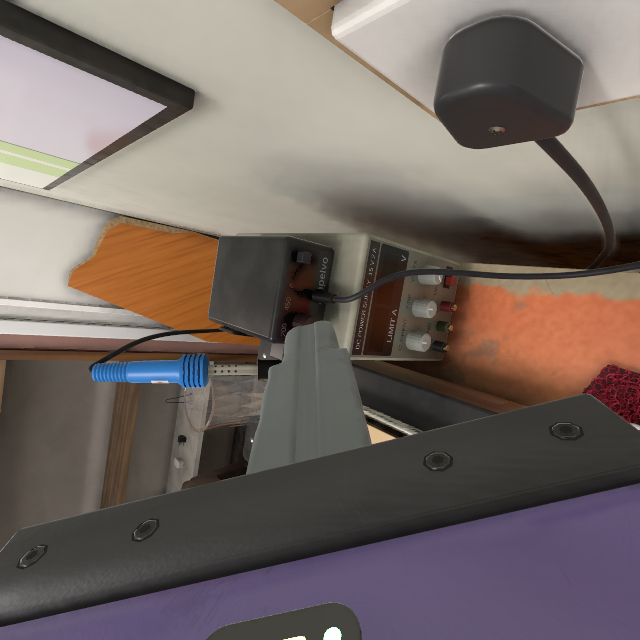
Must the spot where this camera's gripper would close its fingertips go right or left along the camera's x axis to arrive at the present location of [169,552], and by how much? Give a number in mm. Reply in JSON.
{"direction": "left", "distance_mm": 21}

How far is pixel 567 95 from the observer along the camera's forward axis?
0.118m

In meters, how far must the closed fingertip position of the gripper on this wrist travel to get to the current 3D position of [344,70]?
0.137

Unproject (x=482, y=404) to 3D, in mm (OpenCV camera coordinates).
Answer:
(126, 65, 311)

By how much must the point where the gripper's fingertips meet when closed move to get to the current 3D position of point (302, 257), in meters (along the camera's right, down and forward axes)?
(-0.010, -0.058, 0.103)

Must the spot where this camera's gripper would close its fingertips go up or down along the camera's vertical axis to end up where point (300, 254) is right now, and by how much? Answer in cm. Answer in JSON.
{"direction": "up", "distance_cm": 6.0}

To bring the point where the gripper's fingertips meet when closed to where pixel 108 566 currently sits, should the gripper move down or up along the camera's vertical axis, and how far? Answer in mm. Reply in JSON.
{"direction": "down", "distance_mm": 26}

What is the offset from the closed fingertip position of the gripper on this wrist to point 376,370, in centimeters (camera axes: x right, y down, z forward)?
(5.6, 3.6, 20.0)

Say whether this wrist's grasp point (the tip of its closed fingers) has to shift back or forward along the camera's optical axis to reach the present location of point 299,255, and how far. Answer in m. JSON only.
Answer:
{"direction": "forward", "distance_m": 0.105}

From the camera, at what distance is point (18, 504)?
5.114ft

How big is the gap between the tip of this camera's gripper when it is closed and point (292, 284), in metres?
0.117

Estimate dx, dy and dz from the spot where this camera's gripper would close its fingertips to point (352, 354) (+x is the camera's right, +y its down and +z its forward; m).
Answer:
(0.027, 0.014, 0.124)

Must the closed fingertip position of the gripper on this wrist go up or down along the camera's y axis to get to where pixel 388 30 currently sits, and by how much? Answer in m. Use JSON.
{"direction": "up", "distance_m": 0.101}

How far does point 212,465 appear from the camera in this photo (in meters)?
2.094

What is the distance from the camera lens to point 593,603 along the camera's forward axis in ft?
0.132

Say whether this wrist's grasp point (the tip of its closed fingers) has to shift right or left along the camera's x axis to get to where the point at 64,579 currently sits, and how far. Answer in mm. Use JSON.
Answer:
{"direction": "left", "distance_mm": 37}

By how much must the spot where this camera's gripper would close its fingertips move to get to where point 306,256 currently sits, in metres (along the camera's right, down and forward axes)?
(-0.007, -0.059, 0.104)
